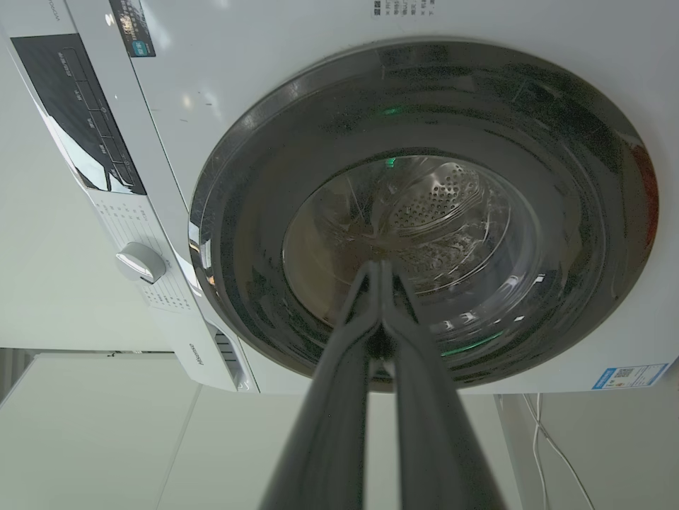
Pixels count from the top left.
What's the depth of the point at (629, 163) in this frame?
Seen from the camera, the point at (629, 163) lies at a depth of 0.287 meters.
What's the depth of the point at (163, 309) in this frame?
Seen from the camera, the point at (163, 309) lies at a depth of 0.542 meters.
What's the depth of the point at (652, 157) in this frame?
Seen from the camera, the point at (652, 157) lies at a depth of 0.323 meters.
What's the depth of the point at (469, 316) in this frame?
Seen from the camera, the point at (469, 316) lies at a depth of 0.500 meters.
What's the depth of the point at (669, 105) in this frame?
Seen from the camera, the point at (669, 105) lies at a depth of 0.292 meters.
